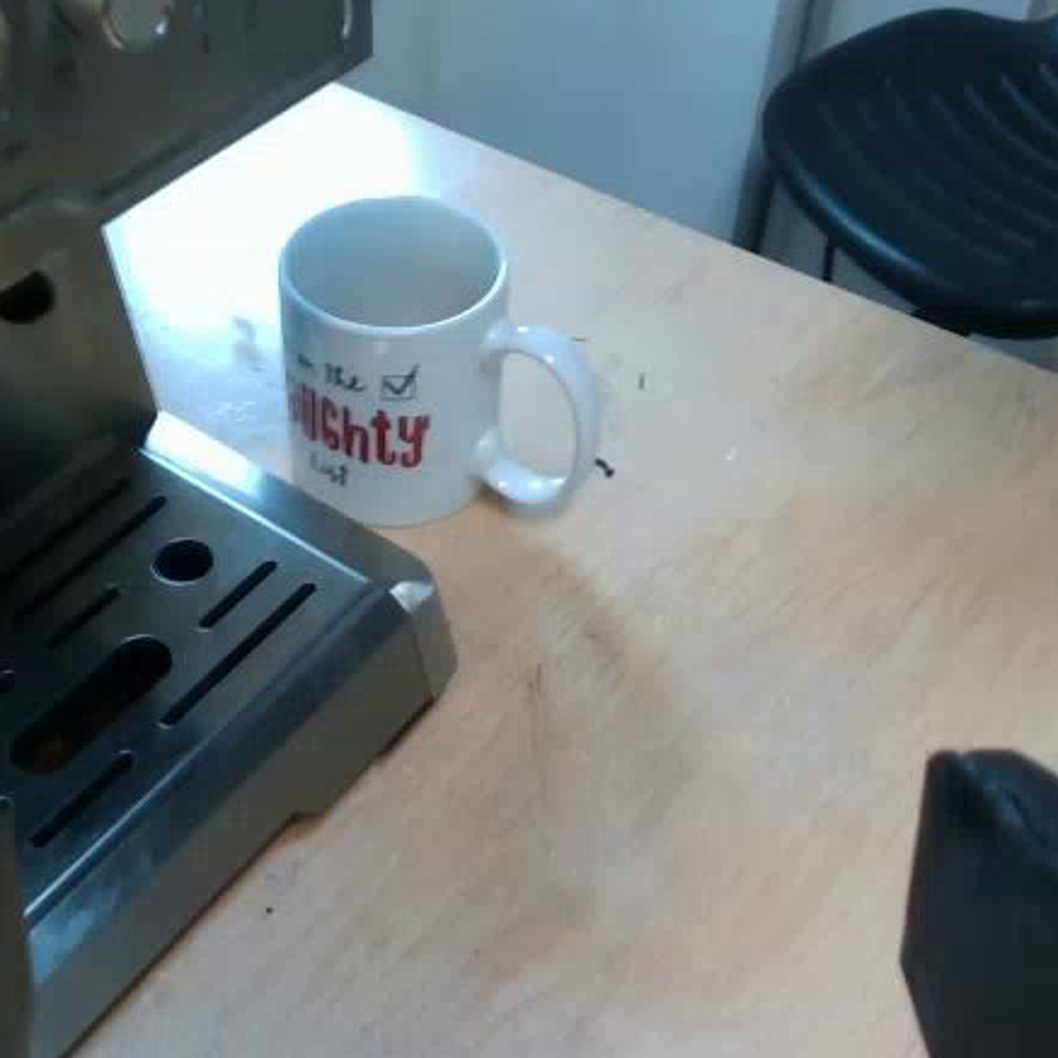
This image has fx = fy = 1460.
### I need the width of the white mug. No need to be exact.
roughly 0.10 m

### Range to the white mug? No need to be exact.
Around 0.50 m.

